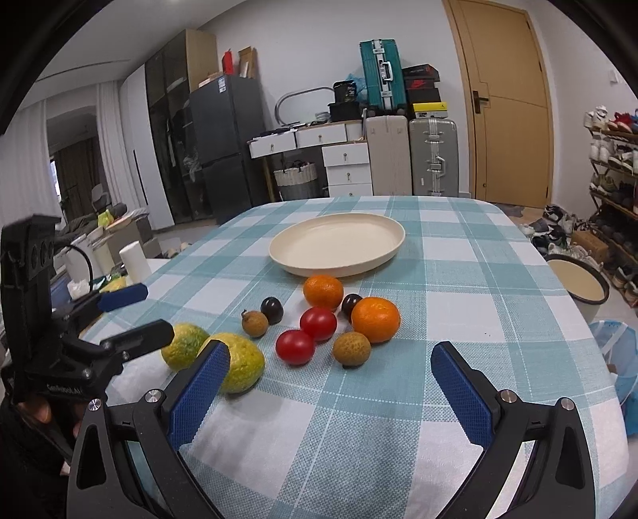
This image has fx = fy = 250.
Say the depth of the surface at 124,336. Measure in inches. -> Maybe 3.9 in.
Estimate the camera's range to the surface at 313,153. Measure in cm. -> That's 214.6 cm.
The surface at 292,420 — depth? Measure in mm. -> I'd estimate 158 mm.
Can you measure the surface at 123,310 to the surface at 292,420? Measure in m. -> 0.373 m or so.
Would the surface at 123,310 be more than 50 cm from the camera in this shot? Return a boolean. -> false
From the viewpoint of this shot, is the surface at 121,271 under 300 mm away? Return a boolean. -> false
